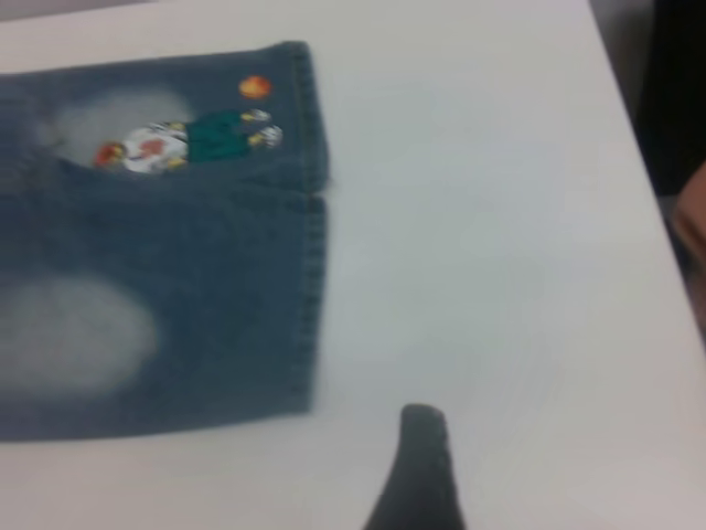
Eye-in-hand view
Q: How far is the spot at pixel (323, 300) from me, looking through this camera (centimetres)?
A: 51.4 cm
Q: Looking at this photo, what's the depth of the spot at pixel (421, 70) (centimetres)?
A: 63.6 cm
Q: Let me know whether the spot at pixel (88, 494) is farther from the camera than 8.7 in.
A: Yes
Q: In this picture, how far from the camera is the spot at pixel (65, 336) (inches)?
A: 20.7 in
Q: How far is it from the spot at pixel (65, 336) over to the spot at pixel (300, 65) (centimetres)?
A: 33.4 cm
